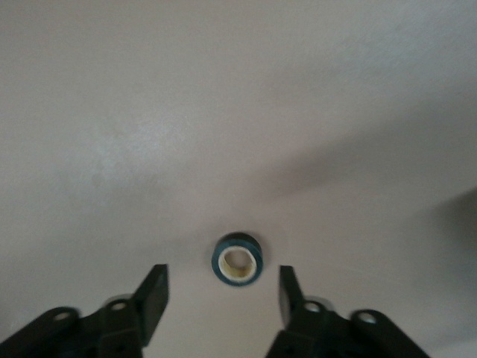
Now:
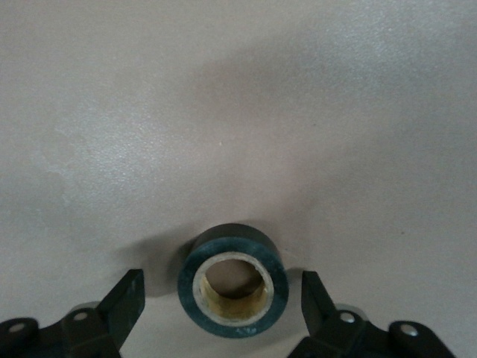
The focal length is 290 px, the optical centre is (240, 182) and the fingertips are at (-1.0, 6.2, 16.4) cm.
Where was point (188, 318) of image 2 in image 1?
[215, 276]
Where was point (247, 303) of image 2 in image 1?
[243, 270]
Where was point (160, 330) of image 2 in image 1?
[202, 280]
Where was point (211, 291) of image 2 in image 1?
[226, 263]
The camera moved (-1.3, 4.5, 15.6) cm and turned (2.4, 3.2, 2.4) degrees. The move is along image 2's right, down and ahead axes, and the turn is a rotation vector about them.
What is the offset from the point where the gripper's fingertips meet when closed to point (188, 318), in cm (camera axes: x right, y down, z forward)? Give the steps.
In image 1: (215, 276)
Lens distortion: small
Corrected for the turn = (215, 276) rotated by (-2.4, -3.2, -2.4) degrees = (202, 292)
Shift in y = 292 − 318 = -26 px
Pixels from centre = 292 − 182 = 110 px
Depth = (focal length × move down − pixels from centre × move ahead) / shift = (290 × 4.5 − 110 × 15.6) / (-26) = (1305 − 1716) / (-26) = -411 / (-26) = 15.8 cm
Right of the camera = (x − centre x) × depth / focal length = (188 − 240) × 15.8 / 290 = -2.8 cm
Down from the camera = (y − centre y) × depth / focal length = (318 − 182) × 15.8 / 290 = 7.4 cm
Offset = (right, down, depth) − fingertips = (-2.8, 7.4, 15.8) − (-1.0, 6.2, 16.4) = (-1.8, 1.2, -0.6) cm
Is that point where the fingertips would close? maybe
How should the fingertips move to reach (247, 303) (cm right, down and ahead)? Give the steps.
In image 1: (243, 270)
Lens distortion: small
Corrected for the turn = (243, 270) rotated by (-2.4, -3.2, -2.4) degrees = (231, 284)
Shift in y = 284 − 303 = -19 px
Pixels from centre = 284 − 182 = 102 px
Depth = (focal length × move down − pixels from centre × move ahead) / shift = (290 × 4.5 − 102 × 15.6) / (-19) = (1305 − 1591.2) / (-19) = -286.2 / (-19) = 15.1 cm
Right of the camera = (x − centre x) × depth / focal length = (247 − 240) × 15.1 / 290 = 0.4 cm
Down from the camera = (y − centre y) × depth / focal length = (303 − 182) × 15.1 / 290 = 6.3 cm
Offset = (right, down, depth) − fingertips = (0.4, 6.3, 15.1) − (-1.0, 6.2, 16.4) = (1.4, 0.1, -1.3) cm
Is that point where the fingertips would close? yes
